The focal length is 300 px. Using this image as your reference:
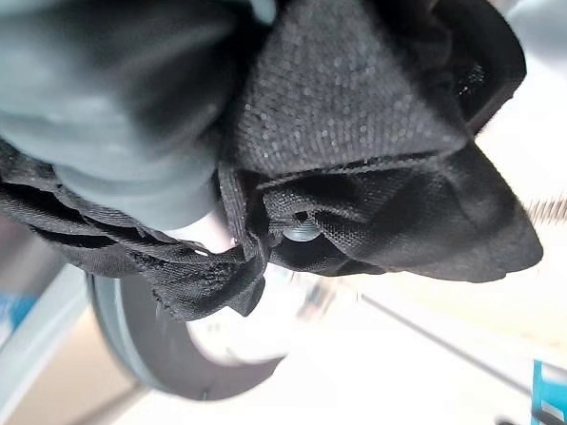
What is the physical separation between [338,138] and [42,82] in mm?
52

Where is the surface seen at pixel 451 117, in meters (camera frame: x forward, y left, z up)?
(0.062, -0.032, 0.018)

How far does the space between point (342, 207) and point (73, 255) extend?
3.88 inches

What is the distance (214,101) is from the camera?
0.203ft

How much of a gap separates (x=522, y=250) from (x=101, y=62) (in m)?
0.108

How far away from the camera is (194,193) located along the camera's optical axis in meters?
0.069

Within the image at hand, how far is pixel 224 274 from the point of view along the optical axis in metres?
0.103

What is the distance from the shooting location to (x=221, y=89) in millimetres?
62

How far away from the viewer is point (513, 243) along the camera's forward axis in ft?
0.281

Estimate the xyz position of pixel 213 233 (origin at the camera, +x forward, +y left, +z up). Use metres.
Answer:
(0.081, 0.019, -0.006)

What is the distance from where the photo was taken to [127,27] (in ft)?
0.147

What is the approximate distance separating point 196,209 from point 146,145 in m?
0.021

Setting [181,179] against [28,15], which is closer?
[28,15]

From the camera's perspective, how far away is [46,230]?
97 millimetres

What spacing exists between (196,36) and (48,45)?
0.073ft

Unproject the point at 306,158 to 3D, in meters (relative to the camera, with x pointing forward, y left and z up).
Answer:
(0.067, -0.005, 0.012)

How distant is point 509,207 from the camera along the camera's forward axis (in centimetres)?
7.8

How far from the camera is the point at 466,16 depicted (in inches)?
3.09

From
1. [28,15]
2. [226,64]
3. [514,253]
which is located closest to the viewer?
[28,15]

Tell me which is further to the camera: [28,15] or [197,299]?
[197,299]

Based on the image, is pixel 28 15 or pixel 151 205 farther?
pixel 151 205

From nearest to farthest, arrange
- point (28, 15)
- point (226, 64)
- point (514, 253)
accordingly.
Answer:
point (28, 15) → point (226, 64) → point (514, 253)

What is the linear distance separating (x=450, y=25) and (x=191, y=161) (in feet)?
0.233
